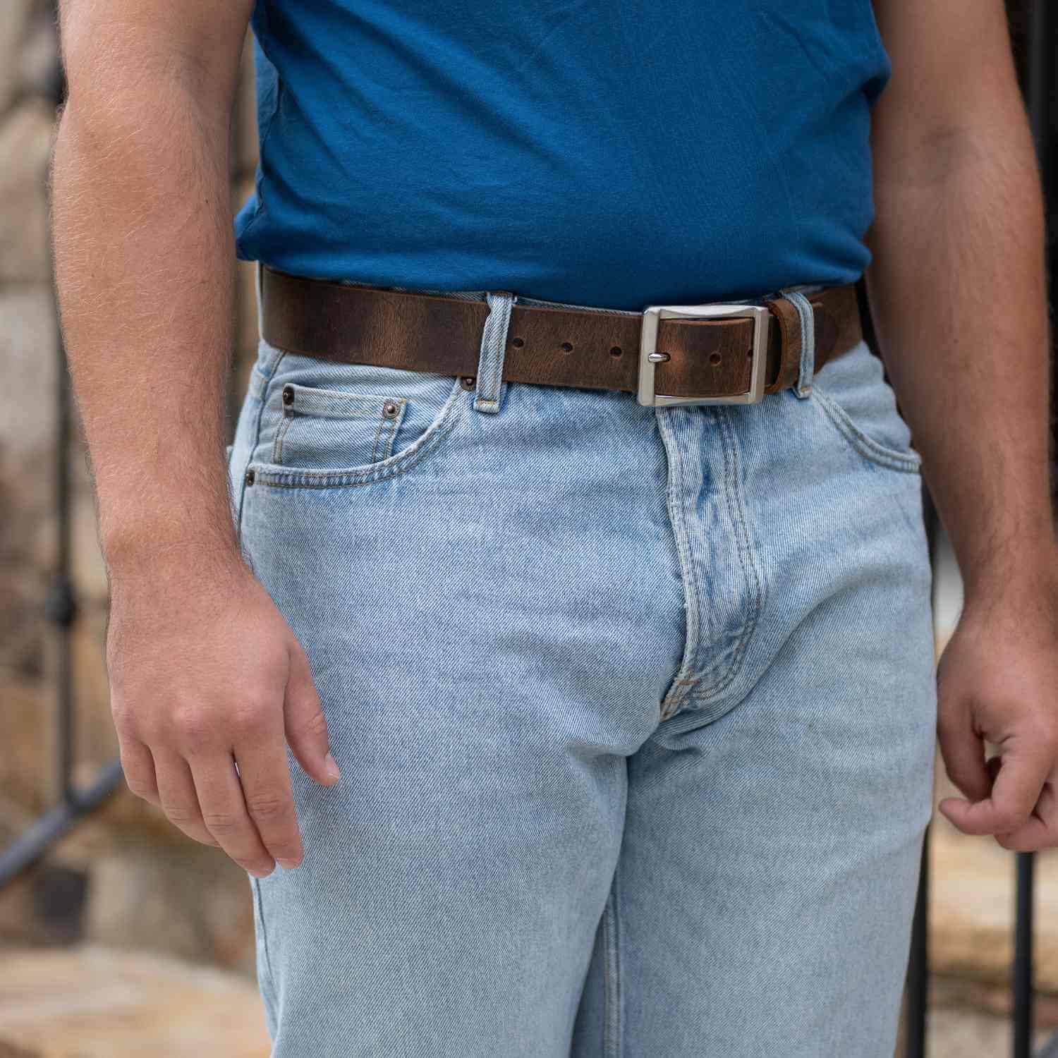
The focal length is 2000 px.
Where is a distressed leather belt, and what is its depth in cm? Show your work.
Position in the image: (565, 338)
Edges: (264, 321), (844, 350)
Apparent span = √((844 − 264)² + (350 − 321)²) = 581 px
True span ≈ 24.2 cm
Distance = focal length × true span ÷ apparent span = 2000 × 24.2 ÷ 581 = 83.3 cm
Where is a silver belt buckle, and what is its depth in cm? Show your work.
Position in the image: (700, 313)
Edges: (639, 360), (767, 342)
Apparent span = √((767 − 639)² + (360 − 342)²) = 129 px
True span ≈ 5.4 cm
Distance = focal length × true span ÷ apparent span = 2000 × 5.4 ÷ 129 = 83.7 cm
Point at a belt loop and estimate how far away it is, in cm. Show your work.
Position in the image: (493, 351)
Edges: (486, 410), (501, 290)
Apparent span = √((501 − 486)² + (410 − 290)²) = 121 px
True span ≈ 5.0 cm
Distance = focal length × true span ÷ apparent span = 2000 × 5.0 ÷ 121 = 82.6 cm
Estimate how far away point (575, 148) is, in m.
0.820
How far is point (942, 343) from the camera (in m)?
0.989
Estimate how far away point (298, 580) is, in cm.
82.6
